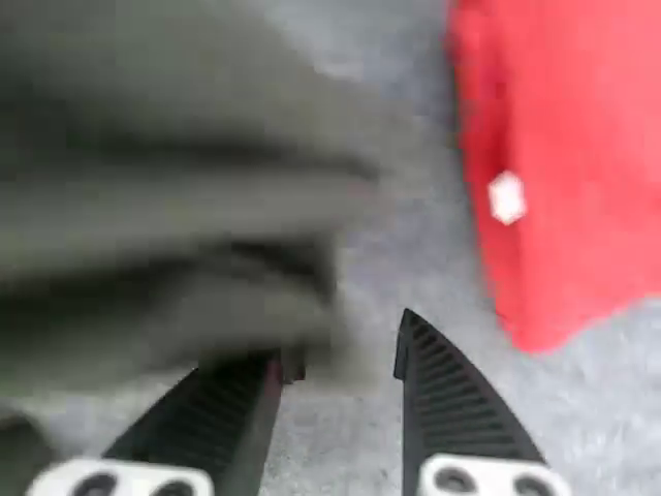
Between the red shirt at pixel (559, 154) and the point at (261, 448), the one that comes first in depth is the point at (261, 448).
The vector from the point at (100, 444) to the red shirt at pixel (559, 154) has a length of 0.241m.
From where the picture was taken, the point at (360, 99) is about 0.205m away.
